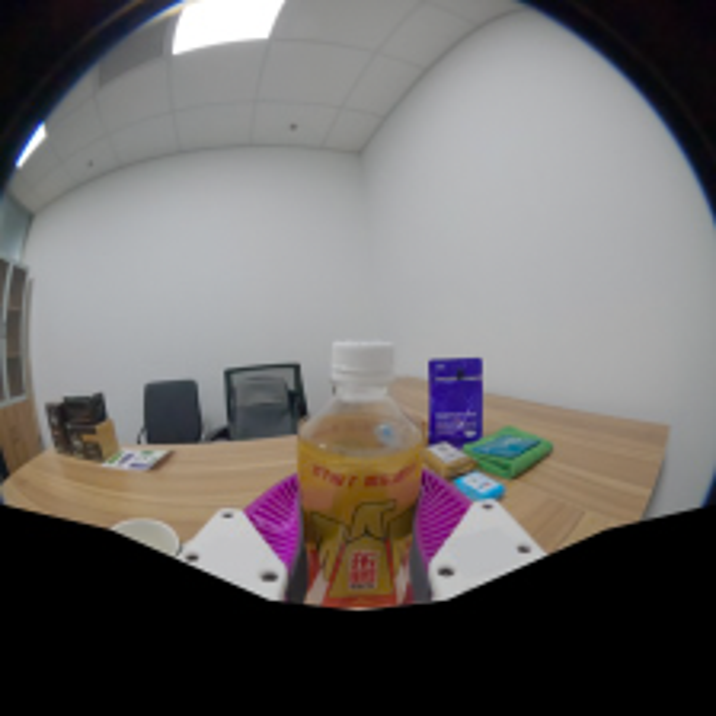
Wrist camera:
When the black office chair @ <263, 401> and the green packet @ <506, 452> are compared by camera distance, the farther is the black office chair.
